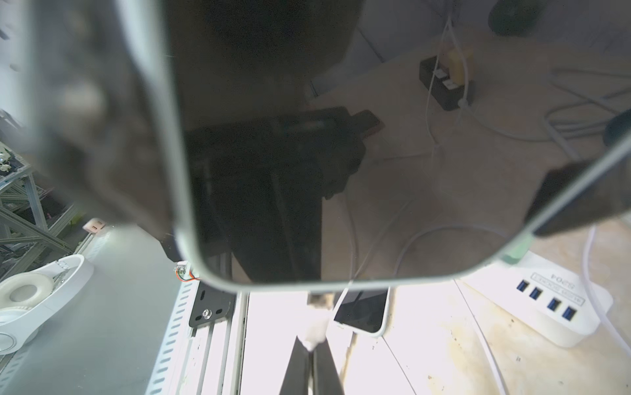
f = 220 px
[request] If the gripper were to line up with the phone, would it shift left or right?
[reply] right
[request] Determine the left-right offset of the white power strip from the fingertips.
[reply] right by 0.190 metres
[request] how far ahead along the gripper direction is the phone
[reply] 0.109 metres
